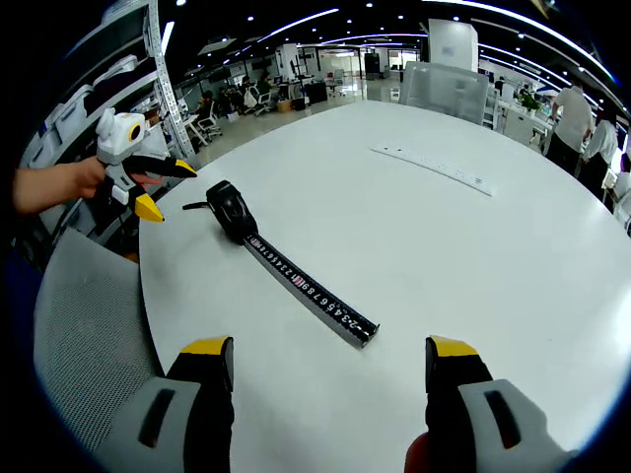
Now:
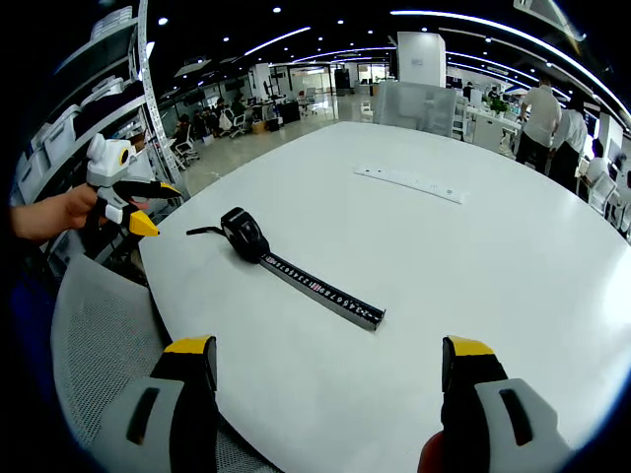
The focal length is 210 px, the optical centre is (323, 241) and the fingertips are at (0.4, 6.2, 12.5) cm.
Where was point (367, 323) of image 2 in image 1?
[354, 338]
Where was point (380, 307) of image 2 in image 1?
[372, 321]
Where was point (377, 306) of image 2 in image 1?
[368, 319]
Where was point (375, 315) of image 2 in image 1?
[365, 329]
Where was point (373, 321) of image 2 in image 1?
[361, 337]
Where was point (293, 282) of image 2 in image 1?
[274, 271]
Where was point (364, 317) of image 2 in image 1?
[350, 330]
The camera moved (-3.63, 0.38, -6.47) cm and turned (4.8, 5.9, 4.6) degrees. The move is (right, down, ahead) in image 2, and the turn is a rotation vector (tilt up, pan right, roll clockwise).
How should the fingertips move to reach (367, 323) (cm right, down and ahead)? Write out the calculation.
Same point in image 1: (354, 338)
Lens distortion: small
Without the rotation = (354, 338) rotated by (-4.8, -5.9, -4.6) degrees = (342, 357)
Shift in y = 357 - 323 = 34 px
Pixels from centre = 357 - 241 = 116 px
Depth = (focal length * move down - pixels from centre * move ahead) / shift = (210 * 0.38 - 116 * (-6.47)) / 34 = (79.8 - (-750.52)) / 34 = 830.32 / 34 = 24.4 cm
Right of the camera ≈ 5.5 cm
Down from the camera ≈ 10.3 cm
Offset = (right, down, depth) - fingertips = (5.5, 10.3, 24.4) - (0.4, 6.2, 12.5) = (5.1, 4.1, 11.9) cm
Would the fingertips close on that exact spot? no
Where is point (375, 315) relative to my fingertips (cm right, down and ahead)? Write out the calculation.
Same point in image 1: (365, 329)
Lens distortion: small
Without the rotation = (365, 329) rotated by (-4.8, -5.9, -4.6) degrees = (352, 346)
Shift in y = 346 - 315 = 31 px
Pixels from centre = 346 - 241 = 105 px
Depth = (focal length * move down - pixels from centre * move ahead) / shift = (210 * 0.38 - 105 * (-6.47)) / 31 = (79.8 - (-679.35)) / 31 = 759.15 / 31 = 24.5 cm
Right of the camera ≈ 6.4 cm
Down from the camera ≈ 9.3 cm
Offset = (right, down, depth) - fingertips = (6.4, 9.3, 24.5) - (0.4, 6.2, 12.5) = (6.0, 3.1, 12.0) cm
Would the fingertips close on that exact spot? no
